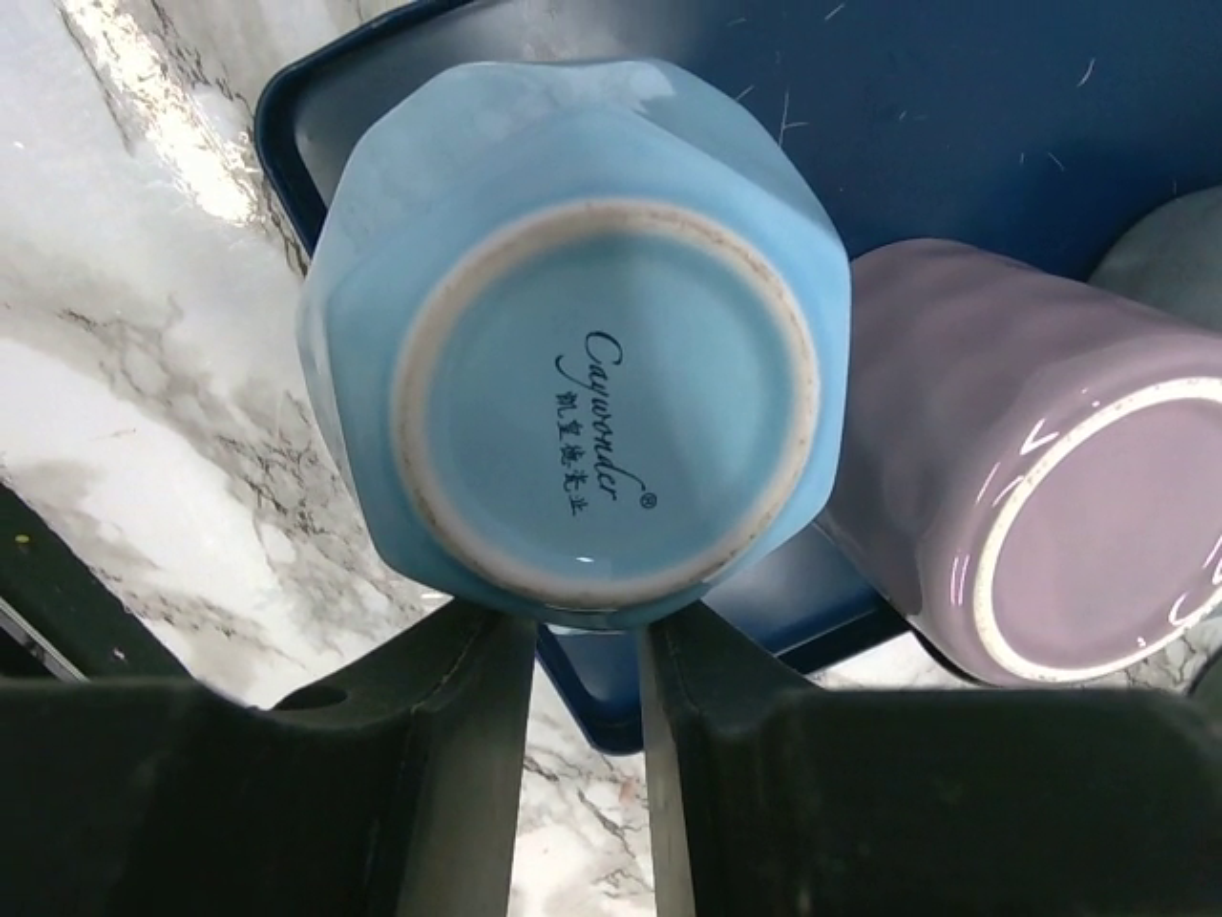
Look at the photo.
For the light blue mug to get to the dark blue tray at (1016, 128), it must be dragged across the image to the right.
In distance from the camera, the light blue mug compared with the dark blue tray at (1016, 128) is closer.
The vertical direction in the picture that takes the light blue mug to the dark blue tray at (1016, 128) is up.
